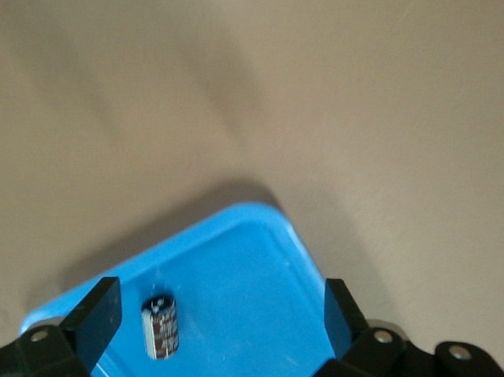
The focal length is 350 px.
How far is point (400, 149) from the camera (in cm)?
27.6
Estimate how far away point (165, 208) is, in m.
0.295
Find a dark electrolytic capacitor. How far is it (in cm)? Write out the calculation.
Location: (159, 309)
Edge pixels: (143, 328), (176, 325)
Span in pixels = √((176 - 143)² + (328 - 325)²) = 33 px
True span ≈ 2.9 cm
Depth = focal length × true span / span in pixels = 350 × 2.9 / 33 = 30.8 cm
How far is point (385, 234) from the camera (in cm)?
29.6
